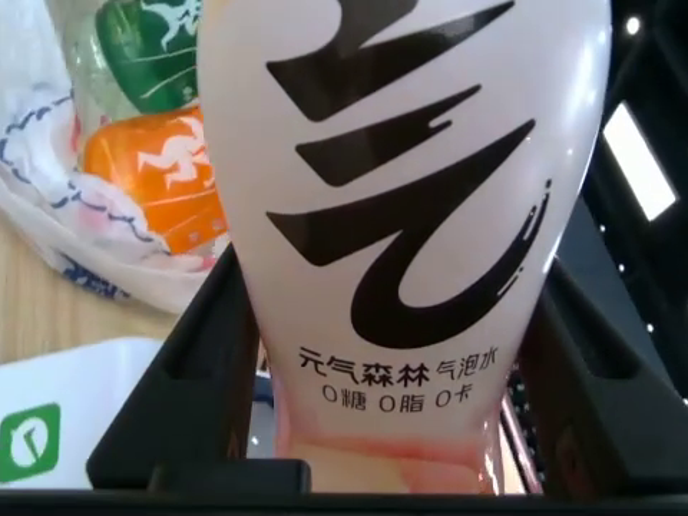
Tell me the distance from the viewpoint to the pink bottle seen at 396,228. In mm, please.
About 69 mm from the camera.
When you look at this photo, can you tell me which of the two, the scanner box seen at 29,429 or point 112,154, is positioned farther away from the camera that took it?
Point 112,154 is farther.
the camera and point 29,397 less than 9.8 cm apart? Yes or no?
no
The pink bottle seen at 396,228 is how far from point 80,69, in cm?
Approximately 26.5 cm.
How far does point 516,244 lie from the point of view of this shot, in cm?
Around 7.2 cm.
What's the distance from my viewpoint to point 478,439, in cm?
9.9 cm.
